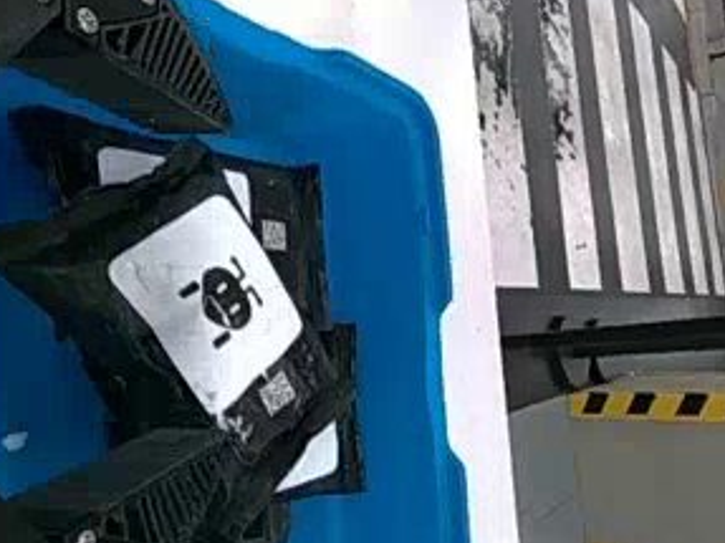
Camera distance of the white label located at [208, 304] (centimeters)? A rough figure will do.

approx. 20 centimeters

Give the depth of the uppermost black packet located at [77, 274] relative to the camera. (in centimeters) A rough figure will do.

approx. 18 centimeters

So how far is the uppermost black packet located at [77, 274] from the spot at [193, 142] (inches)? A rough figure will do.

approx. 3 inches

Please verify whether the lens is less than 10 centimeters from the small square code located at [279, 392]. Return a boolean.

false

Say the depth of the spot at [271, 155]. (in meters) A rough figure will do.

approx. 0.32 meters

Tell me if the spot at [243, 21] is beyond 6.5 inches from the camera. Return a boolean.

true

